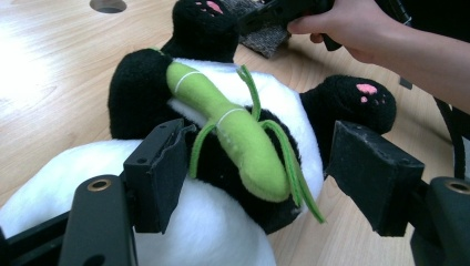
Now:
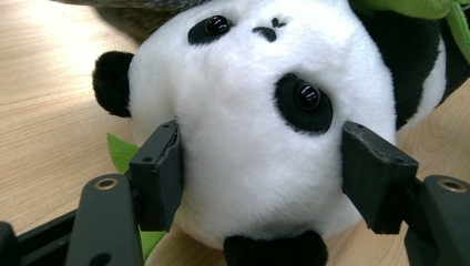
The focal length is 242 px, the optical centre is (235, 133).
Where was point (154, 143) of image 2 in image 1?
on the gripper
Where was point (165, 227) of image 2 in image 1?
on the gripper
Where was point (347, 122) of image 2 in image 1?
moved
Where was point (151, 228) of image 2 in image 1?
on the gripper
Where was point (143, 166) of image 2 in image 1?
on the gripper
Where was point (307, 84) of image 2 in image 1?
out of view
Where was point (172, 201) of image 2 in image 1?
on the gripper
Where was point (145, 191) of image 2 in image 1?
on the gripper
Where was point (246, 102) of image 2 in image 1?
out of view
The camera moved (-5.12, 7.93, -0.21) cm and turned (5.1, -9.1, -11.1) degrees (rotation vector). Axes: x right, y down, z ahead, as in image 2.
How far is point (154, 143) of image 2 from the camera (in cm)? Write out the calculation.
Same point in image 1: it moves with the camera, so can't triangulate
Depth ≈ 7.5 cm
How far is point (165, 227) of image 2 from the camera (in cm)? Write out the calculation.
Same point in image 1: it moves with the camera, so can't triangulate
Depth ≈ 7.2 cm
